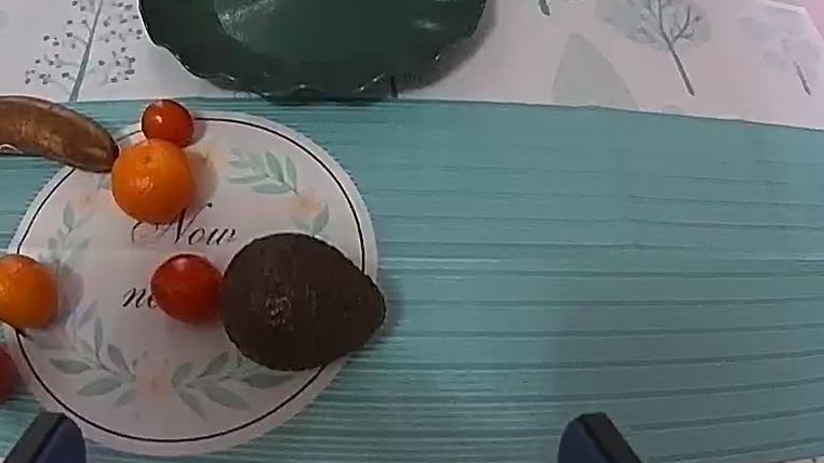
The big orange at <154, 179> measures 4.5 cm across.
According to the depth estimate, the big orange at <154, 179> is 33.3 cm from the camera.
